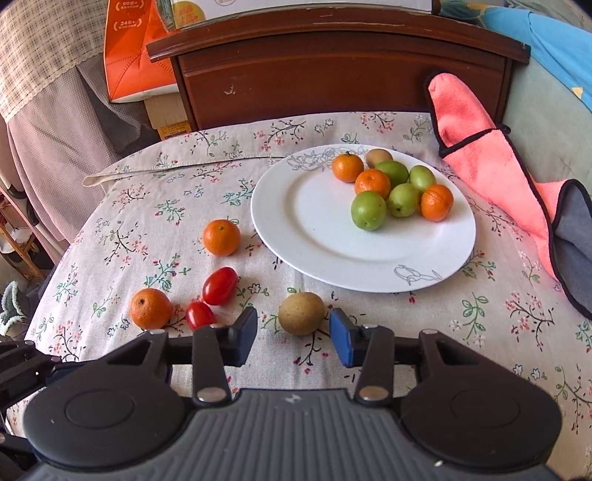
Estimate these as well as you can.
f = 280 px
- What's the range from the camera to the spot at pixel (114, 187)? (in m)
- 0.331 metres.
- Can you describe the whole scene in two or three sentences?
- A table covered with a floral cloth holds a white plate with small orange, green and brown fruits gathered toward one side. More small fruits, including two red ones, lie on the cloth, and a brown one sits between the tips of a dark gripper. A pink and grey fabric item with black edging lies to the right of the plate.
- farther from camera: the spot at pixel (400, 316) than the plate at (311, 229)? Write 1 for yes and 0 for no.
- 0
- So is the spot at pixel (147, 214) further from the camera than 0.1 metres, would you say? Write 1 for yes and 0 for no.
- 1
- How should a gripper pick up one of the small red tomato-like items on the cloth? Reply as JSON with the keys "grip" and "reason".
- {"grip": "close slowly with light force around the middle", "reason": "it looks soft and could be squashed"}
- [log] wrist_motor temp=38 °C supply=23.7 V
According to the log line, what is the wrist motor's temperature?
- The wrist motor's temperature is 38 °C.
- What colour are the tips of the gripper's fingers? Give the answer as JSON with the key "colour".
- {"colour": "blue"}
